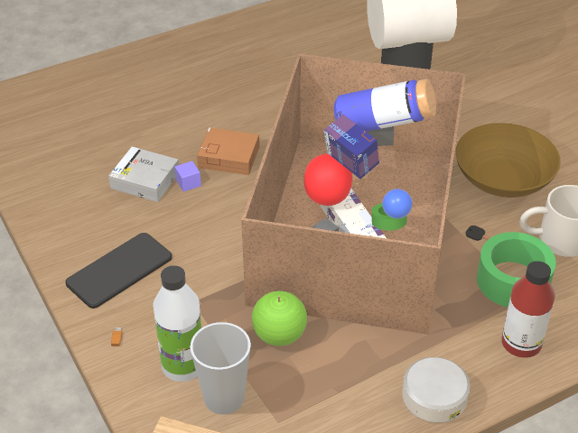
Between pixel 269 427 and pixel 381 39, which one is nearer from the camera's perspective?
pixel 269 427

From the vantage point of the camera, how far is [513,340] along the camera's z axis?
1.416 meters

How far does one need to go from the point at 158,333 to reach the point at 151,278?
196 millimetres

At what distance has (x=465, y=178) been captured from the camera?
1.692 metres

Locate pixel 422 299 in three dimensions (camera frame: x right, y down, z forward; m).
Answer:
(0.178, 0.112, 1.413)

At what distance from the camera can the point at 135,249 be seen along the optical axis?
1567mm

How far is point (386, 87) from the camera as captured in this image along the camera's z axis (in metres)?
1.542

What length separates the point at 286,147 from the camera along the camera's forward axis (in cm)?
163.5

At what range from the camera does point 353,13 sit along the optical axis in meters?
2.035

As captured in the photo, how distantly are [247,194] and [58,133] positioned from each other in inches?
14.00

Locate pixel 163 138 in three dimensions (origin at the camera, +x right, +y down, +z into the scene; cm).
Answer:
(-20.9, -13.0, 176.4)

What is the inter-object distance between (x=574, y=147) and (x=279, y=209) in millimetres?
510

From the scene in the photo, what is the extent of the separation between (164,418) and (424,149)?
65.8cm

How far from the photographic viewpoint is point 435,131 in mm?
1691

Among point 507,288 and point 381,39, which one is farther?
point 381,39

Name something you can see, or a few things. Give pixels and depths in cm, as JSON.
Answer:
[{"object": "ball", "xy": [397, 203], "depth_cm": 149.8}, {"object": "block", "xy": [188, 176], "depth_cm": 165.2}]

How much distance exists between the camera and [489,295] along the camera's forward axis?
1500mm

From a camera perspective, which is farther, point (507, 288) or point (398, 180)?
point (398, 180)
